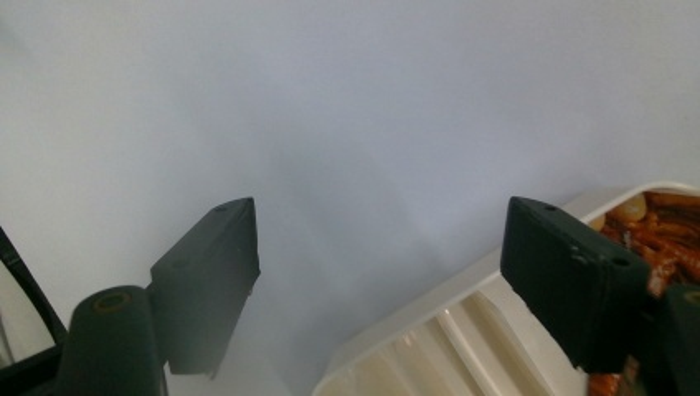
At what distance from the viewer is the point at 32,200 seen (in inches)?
9.79

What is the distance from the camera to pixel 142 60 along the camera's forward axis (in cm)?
23.4

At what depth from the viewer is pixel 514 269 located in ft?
0.308

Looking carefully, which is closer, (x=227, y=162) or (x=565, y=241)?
(x=565, y=241)

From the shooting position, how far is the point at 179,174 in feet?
0.782

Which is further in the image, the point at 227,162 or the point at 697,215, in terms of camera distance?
the point at 227,162

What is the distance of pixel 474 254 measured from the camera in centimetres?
22.9

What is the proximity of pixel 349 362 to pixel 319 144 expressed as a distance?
0.425ft

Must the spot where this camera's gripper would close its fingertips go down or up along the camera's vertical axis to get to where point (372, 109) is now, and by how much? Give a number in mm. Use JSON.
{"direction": "up", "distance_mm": 62}

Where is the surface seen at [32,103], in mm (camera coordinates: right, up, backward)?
(-216, 64, -243)

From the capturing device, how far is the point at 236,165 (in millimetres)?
235

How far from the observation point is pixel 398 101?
224 mm

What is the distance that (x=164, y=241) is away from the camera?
0.243 metres

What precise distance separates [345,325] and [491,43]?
201 millimetres

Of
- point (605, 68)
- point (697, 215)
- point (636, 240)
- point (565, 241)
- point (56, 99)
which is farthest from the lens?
point (56, 99)

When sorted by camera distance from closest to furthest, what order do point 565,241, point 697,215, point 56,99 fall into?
point 565,241 < point 697,215 < point 56,99

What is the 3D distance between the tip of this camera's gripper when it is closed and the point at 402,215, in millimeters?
120

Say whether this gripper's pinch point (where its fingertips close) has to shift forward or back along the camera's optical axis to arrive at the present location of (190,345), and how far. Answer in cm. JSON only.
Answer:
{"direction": "back", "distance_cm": 4.3}

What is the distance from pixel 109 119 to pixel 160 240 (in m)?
0.088

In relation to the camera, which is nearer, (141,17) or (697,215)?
(697,215)

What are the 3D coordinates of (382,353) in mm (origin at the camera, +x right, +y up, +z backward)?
(18, -84, -193)

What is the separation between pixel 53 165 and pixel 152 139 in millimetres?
75

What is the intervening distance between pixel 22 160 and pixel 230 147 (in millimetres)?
150

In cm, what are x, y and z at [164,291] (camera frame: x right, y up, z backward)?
(-3.4, -1.7, -6.6)

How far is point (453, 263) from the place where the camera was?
0.230 m

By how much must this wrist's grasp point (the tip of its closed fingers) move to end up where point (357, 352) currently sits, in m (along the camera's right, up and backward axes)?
(-0.004, -0.079, -0.085)

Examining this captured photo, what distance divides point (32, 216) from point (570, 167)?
36.2 centimetres
